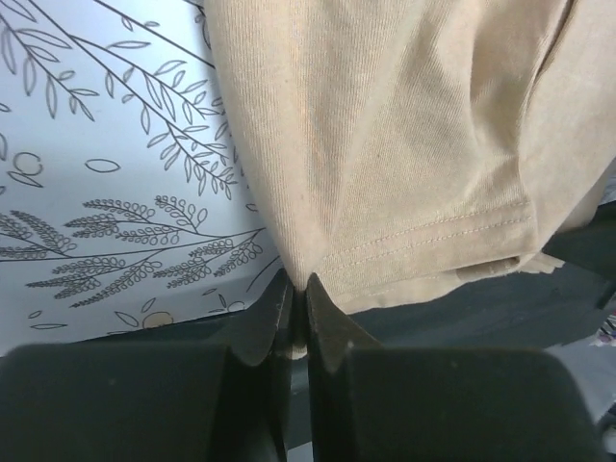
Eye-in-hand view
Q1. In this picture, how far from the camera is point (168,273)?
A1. 12.7 centimeters

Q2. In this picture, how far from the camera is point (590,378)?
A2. 3.2 centimeters

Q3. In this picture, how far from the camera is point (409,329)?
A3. 21.6 centimeters

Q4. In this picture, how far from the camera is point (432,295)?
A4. 18.8 centimeters

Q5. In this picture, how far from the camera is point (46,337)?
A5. 11.9 centimeters

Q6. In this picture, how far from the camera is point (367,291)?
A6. 16.4 centimeters

